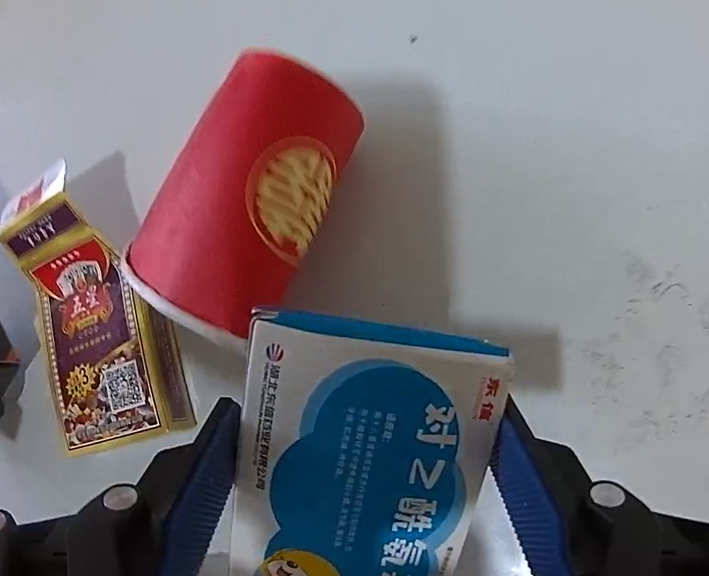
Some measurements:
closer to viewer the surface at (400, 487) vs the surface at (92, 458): surface at (400, 487)
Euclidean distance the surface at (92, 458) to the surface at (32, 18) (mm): 305
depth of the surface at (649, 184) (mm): 154
